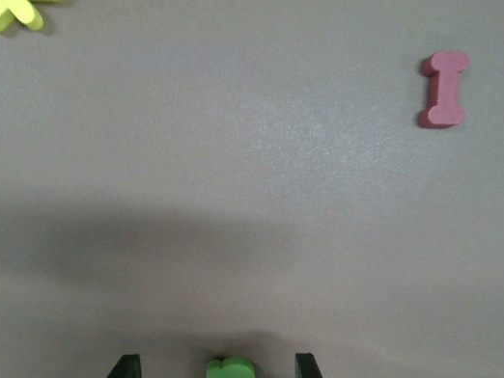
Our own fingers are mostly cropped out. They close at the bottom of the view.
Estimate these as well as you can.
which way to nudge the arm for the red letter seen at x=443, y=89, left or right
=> Right.
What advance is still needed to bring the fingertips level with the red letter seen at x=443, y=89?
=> Roughly 1.4 centimetres.
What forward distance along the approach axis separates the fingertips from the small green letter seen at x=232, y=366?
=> Roughly 1.2 centimetres.
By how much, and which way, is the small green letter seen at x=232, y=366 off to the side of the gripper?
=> Right 0.6 centimetres.
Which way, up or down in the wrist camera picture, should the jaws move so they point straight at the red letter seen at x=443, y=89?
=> Up.
